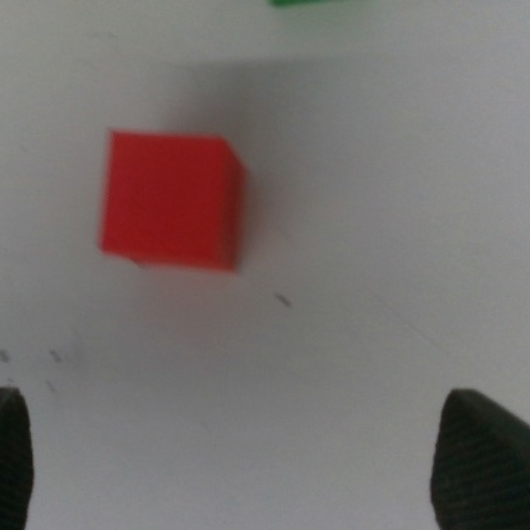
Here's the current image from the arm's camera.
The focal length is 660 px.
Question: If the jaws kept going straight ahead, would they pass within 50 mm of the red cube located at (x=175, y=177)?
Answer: Yes.

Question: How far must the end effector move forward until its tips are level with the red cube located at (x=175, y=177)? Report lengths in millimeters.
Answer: 157

